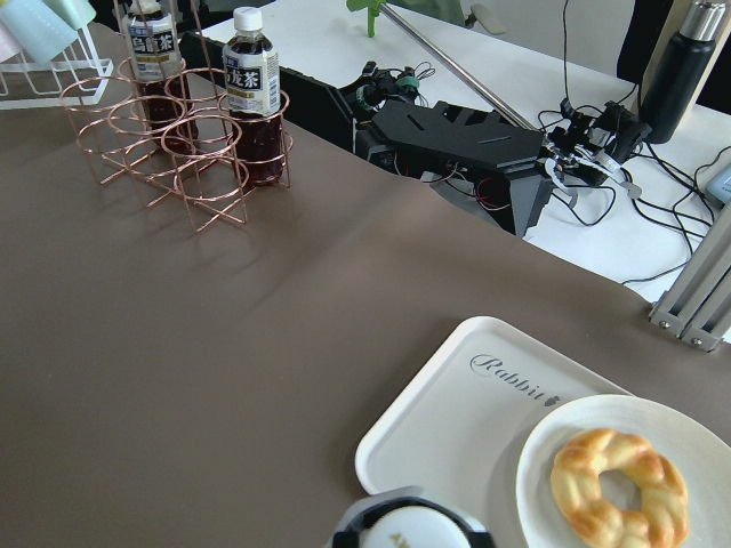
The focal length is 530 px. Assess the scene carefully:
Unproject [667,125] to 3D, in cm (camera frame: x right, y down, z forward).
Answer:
(54.0, -26.5, 94.7)

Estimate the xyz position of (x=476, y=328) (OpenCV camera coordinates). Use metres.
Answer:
(0.114, 0.058, 0.547)

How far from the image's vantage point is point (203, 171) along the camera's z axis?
2.396ft

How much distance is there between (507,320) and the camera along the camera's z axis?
56.1 centimetres

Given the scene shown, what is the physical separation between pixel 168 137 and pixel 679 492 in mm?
719

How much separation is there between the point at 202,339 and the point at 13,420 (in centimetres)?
17.9

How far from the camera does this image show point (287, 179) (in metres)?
0.717

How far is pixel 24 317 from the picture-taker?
55.8 cm

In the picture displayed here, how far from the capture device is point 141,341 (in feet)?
1.766

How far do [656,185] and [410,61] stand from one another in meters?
0.591

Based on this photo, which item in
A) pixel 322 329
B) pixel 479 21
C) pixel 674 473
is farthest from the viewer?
pixel 479 21

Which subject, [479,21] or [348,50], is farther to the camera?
[479,21]

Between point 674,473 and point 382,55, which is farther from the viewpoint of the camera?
point 382,55

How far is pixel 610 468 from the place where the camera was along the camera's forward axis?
1.423ft

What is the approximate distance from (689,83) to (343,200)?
25.55 inches

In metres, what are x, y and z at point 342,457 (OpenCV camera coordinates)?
(-0.022, 0.161, 0.459)

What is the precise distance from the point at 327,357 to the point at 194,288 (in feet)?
0.581

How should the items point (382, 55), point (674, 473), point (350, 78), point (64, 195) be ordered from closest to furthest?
point (674, 473) < point (64, 195) < point (350, 78) < point (382, 55)

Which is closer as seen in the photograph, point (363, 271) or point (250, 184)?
point (363, 271)

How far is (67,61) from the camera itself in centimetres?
91.3

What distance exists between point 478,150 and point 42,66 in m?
0.768

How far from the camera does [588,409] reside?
0.467 metres

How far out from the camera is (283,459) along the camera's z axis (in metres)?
0.457
